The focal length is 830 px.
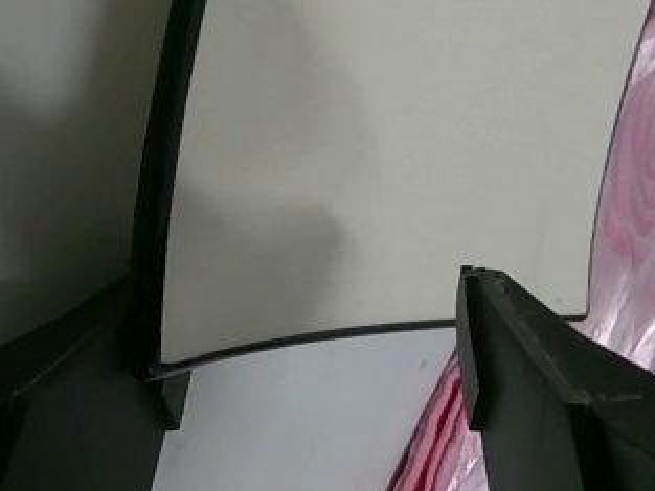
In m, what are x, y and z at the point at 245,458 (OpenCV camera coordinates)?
(-0.019, 0.050, 0.197)

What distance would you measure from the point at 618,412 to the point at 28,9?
0.090 meters

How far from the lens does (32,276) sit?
12.8 centimetres

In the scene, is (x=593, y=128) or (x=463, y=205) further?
(x=593, y=128)

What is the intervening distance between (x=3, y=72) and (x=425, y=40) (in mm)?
111

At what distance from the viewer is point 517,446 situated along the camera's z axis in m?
0.109

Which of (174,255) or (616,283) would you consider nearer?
(174,255)

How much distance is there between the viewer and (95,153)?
0.129 metres

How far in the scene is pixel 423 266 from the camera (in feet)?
0.775

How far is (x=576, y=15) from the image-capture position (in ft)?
0.856

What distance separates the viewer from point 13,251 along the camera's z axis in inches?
4.87

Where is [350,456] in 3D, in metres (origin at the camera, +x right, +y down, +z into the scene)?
(0.007, 0.061, 0.241)

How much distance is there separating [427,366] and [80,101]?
16.8cm

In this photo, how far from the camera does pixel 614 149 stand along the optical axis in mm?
339

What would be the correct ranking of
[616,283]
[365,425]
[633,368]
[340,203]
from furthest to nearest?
[616,283], [365,425], [340,203], [633,368]

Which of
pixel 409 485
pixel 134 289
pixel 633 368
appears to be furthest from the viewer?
pixel 409 485

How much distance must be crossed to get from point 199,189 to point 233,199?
0.010 m

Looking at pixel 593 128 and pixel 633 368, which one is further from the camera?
pixel 593 128

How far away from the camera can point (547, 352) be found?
101mm

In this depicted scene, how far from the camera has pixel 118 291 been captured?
128 millimetres

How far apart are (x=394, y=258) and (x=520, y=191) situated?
0.240 feet

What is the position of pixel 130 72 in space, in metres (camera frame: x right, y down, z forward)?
(-0.031, -0.027, 0.129)

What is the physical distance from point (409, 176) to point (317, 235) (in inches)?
1.47
